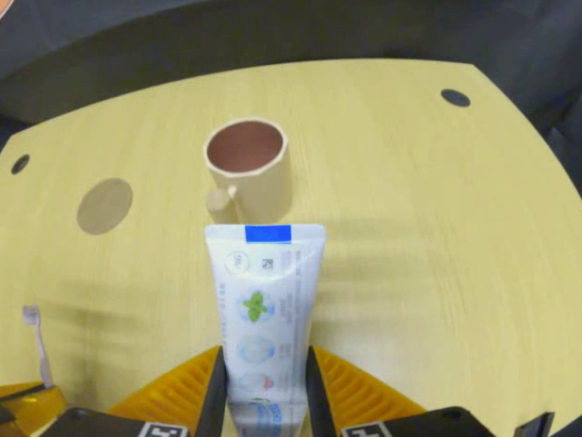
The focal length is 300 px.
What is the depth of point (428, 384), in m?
0.21
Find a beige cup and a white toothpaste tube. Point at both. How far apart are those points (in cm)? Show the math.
Beige cup: at (248, 199), depth ≈ 27.1 cm
White toothpaste tube: at (265, 258), depth ≈ 11.4 cm
Difference in the image plane ≈ 4.2 cm
Depth difference = 27.1 - 11.4 = 15.7 cm
Total distance = sqrt(difference in the image plane^2 + depth difference^2) = sqrt(4.2^2 + 15.7^2) = 16.3 cm
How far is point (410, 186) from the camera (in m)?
0.34
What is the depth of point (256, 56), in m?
0.51
